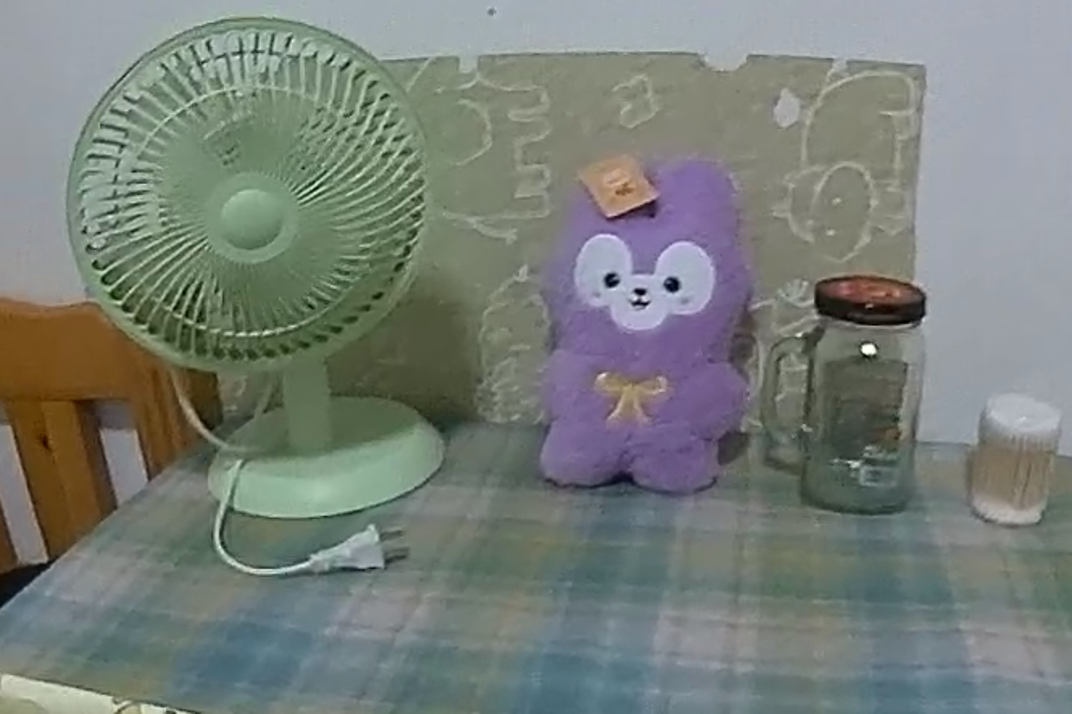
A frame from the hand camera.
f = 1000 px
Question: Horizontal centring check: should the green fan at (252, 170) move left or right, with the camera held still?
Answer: right

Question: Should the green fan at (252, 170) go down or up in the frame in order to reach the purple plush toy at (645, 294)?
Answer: down

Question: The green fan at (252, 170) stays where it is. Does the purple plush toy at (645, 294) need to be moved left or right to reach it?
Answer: left

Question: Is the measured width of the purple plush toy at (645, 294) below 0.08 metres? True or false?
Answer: false

